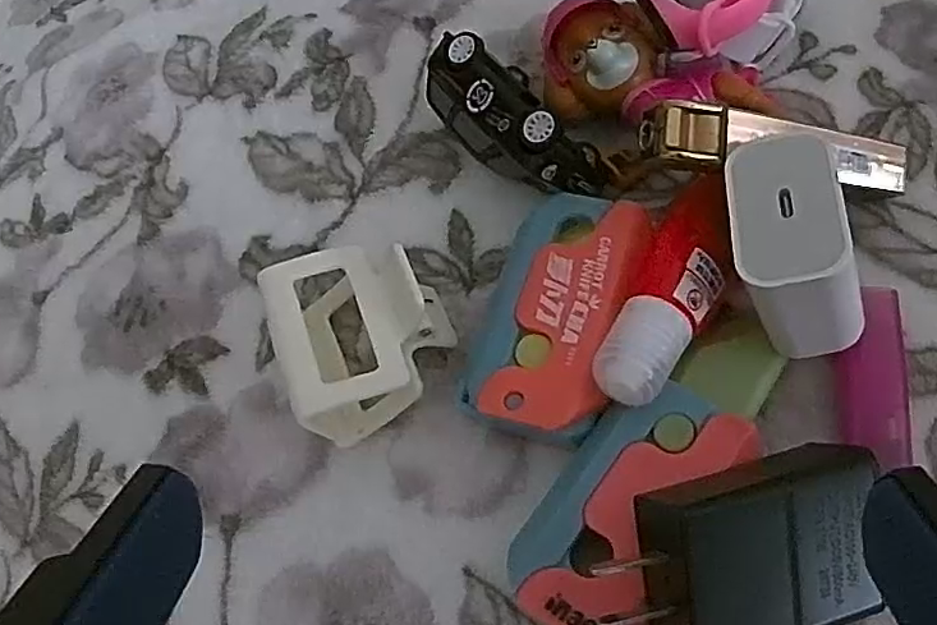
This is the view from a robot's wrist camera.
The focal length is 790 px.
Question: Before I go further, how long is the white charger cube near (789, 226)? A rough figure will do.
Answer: approximately 6 centimeters

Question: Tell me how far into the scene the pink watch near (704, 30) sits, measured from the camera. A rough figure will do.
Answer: approximately 22 centimeters

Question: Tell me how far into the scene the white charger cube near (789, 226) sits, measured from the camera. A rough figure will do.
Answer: approximately 17 centimeters

